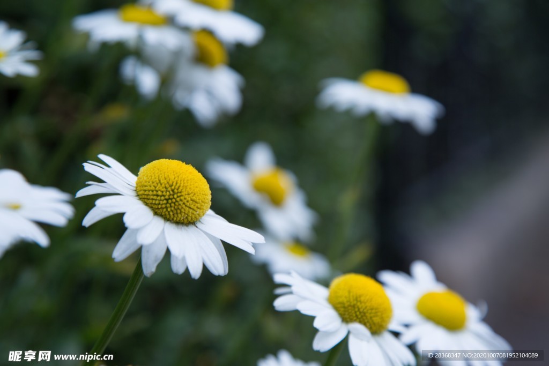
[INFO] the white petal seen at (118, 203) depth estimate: 7 inches
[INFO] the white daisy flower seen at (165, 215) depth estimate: 7 inches
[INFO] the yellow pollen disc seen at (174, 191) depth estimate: 7 inches
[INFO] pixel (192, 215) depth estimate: 7 inches
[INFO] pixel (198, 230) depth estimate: 7 inches
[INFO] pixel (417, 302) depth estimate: 9 inches
